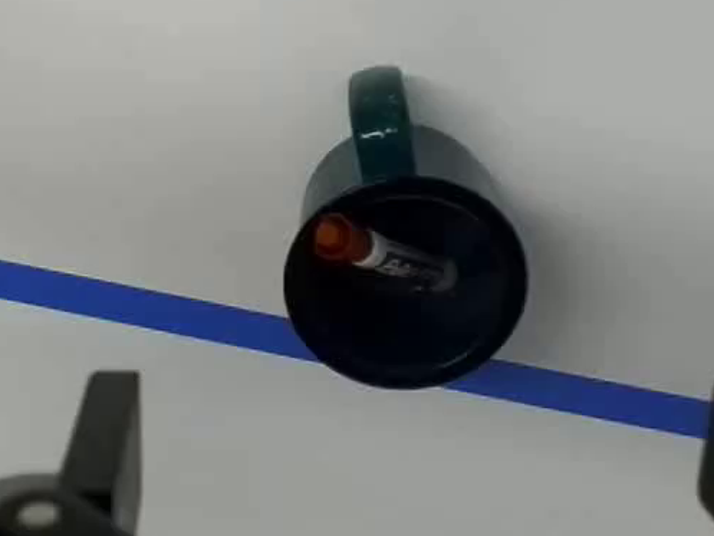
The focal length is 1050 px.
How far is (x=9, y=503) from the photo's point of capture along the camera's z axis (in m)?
0.111

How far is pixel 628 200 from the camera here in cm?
53.9

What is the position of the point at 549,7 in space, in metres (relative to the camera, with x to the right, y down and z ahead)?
(0.086, -0.118, 0.499)

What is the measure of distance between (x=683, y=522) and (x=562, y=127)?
9.83 inches

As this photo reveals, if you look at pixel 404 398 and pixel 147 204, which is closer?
pixel 147 204

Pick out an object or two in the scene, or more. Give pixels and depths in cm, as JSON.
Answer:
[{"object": "marker", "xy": [378, 252], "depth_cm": 45.6}]

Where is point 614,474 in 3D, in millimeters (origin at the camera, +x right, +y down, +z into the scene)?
(141, 116, 610)

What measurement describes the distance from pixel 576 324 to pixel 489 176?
102mm

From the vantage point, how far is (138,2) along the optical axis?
0.494m

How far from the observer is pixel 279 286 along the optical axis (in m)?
0.558

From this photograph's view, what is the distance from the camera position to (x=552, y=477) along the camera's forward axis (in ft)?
2.002

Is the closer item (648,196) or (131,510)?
(131,510)

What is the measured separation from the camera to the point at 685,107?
519 millimetres

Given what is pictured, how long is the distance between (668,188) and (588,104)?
0.198 ft

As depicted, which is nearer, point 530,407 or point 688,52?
point 688,52

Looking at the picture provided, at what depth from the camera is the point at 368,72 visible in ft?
1.568

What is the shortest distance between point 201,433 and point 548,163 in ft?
0.795

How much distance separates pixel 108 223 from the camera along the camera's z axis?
0.542 meters
